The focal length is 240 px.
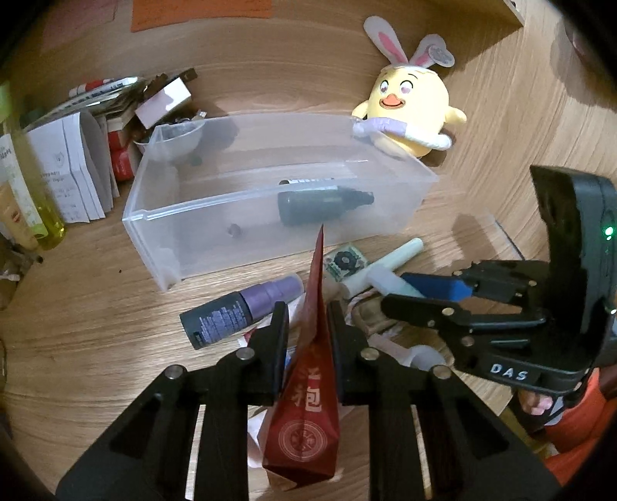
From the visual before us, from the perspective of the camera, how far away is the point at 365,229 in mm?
221

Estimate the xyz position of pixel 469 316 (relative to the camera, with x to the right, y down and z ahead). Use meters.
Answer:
(0.090, 0.037, 0.106)

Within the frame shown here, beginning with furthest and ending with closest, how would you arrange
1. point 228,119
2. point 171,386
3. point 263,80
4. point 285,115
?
point 263,80
point 285,115
point 228,119
point 171,386

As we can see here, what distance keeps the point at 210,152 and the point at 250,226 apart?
0.15 meters

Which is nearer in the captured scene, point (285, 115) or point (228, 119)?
point (228, 119)

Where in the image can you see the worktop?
[85, 308]

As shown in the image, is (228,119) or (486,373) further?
(228,119)

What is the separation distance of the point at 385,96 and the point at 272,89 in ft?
0.62

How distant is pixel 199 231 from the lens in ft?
0.46

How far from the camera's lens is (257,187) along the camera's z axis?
0.27m

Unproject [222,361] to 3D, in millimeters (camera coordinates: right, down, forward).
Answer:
(-30, 39, 73)

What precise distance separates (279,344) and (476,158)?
0.44 meters

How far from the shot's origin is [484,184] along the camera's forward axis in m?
0.32

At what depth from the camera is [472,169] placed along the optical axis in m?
0.33

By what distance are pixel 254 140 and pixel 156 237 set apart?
185 millimetres

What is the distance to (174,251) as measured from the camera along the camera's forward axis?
144mm

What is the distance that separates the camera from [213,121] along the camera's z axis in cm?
22.0

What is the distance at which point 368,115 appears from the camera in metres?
0.37
